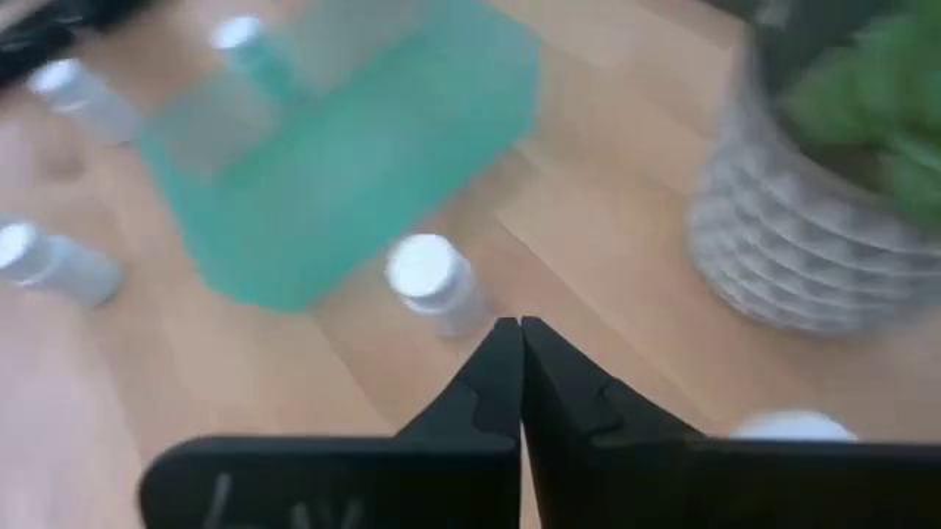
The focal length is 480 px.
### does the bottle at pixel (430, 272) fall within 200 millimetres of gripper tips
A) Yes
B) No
A

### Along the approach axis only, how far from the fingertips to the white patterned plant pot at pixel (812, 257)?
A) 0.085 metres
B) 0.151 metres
A

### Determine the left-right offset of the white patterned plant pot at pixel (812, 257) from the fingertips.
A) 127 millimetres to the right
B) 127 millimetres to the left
A

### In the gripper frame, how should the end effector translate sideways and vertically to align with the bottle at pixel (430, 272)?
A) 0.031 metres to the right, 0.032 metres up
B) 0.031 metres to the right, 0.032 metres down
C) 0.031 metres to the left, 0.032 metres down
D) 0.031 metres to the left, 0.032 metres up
C

